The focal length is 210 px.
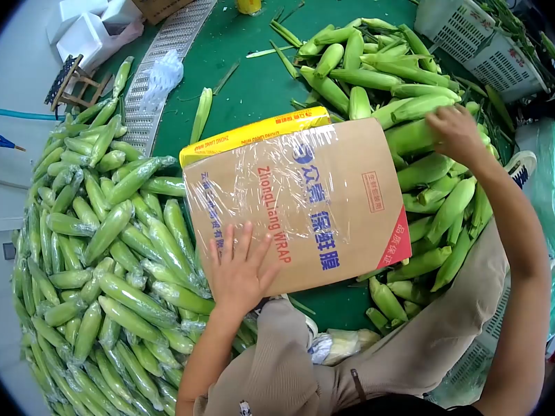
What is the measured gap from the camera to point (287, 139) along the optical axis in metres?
0.39

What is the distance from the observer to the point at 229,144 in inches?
20.44

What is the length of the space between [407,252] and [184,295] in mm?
521

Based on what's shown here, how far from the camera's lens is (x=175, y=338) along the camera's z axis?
1.504 feet

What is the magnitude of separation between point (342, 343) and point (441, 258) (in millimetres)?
353

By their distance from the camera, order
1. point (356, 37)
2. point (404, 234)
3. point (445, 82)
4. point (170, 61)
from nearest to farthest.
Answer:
point (404, 234)
point (445, 82)
point (356, 37)
point (170, 61)

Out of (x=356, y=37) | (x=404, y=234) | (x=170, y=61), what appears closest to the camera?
(x=404, y=234)

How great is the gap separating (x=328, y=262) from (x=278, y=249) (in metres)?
0.10

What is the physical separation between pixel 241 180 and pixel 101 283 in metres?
0.47

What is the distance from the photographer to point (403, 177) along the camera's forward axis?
0.44 meters

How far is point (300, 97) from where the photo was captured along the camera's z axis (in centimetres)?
59.2

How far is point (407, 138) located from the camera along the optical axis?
1.212ft

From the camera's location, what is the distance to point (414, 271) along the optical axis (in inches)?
18.54

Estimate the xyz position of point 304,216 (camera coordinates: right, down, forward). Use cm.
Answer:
(4.9, 1.5, 39.3)

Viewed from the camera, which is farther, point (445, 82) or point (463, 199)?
point (445, 82)

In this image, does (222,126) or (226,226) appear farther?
(222,126)

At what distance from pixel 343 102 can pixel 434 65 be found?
402 mm

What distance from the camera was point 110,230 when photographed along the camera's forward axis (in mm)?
446

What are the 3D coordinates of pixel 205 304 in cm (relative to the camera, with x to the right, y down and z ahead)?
(-18.7, 25.0, 48.9)

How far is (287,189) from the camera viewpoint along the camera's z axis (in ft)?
1.30

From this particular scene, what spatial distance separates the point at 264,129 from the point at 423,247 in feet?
1.68

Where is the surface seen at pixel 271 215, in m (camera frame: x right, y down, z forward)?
(-0.011, 0.014, 0.400)

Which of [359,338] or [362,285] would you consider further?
[362,285]
